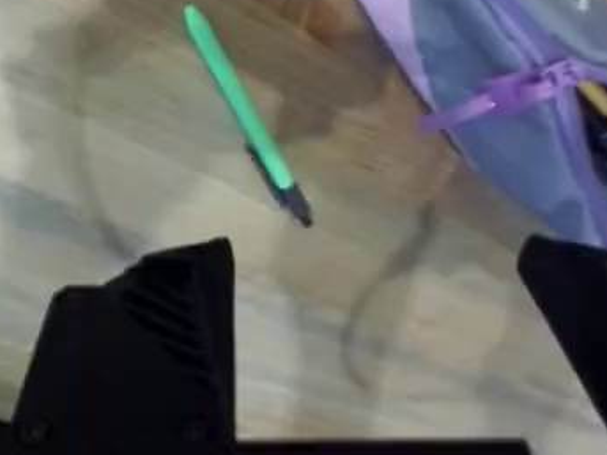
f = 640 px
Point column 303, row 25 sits 33 centimetres from the camera.
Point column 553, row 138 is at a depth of 30 centimetres.
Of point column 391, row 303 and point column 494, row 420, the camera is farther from point column 494, row 420.
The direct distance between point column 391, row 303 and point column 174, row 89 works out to 22 centimetres.
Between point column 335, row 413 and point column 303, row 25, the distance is 29 centimetres.
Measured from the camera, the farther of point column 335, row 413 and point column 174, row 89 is point column 335, row 413.
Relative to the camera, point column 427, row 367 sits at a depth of 50 centimetres.
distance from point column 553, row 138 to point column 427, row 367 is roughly 25 centimetres
